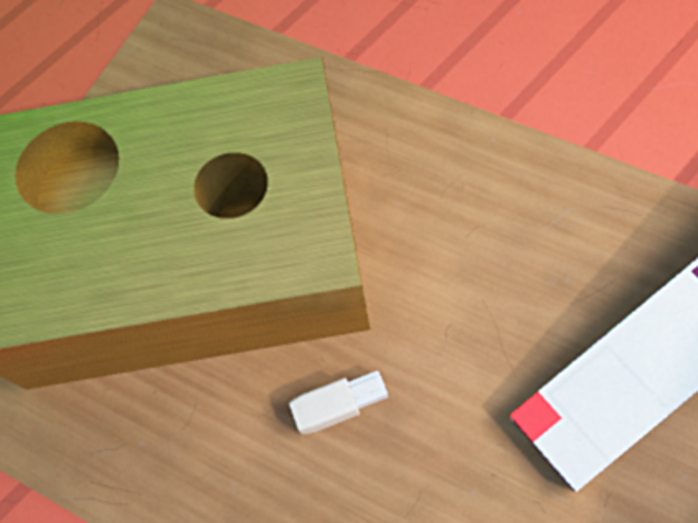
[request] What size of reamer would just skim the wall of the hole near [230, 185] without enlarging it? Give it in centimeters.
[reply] 3.4 cm
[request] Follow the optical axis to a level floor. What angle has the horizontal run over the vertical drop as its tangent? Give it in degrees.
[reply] 24°
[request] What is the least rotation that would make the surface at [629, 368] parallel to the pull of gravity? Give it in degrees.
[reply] 80°
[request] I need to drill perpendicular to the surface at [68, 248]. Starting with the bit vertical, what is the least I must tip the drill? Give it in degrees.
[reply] 0°
